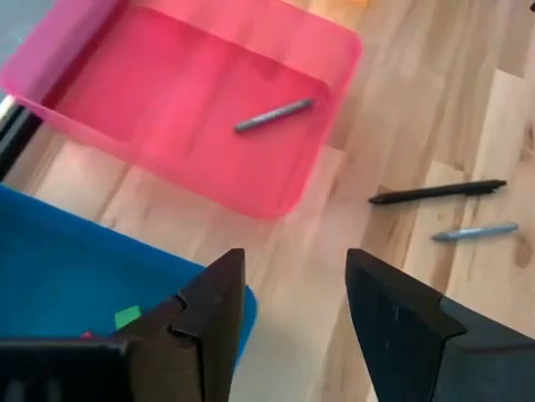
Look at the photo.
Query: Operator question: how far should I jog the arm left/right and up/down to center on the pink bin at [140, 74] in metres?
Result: left: 0.140 m and up: 0.055 m
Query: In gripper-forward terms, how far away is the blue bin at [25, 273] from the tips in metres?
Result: 0.160 m
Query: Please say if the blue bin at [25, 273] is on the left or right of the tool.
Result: left
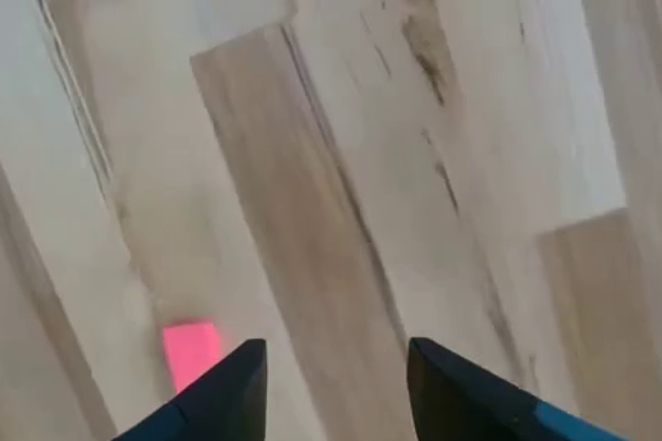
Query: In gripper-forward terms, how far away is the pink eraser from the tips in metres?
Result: 0.079 m
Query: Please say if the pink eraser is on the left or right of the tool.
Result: left
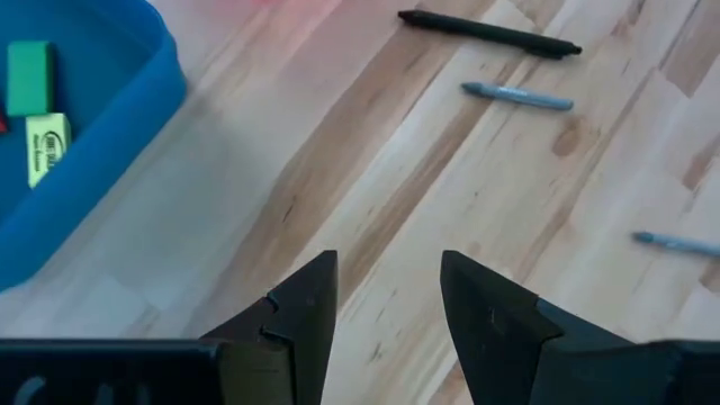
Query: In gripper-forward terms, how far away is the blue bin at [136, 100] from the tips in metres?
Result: 0.091 m
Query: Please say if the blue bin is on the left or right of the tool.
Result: left
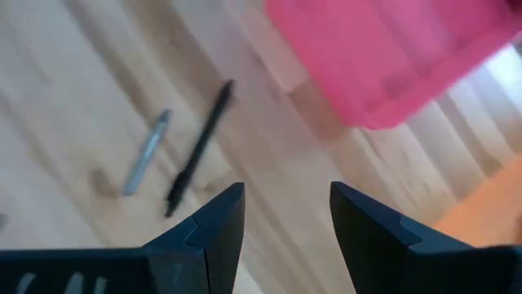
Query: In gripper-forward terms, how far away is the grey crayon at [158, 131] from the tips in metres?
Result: 0.148 m
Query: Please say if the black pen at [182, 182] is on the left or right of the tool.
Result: left
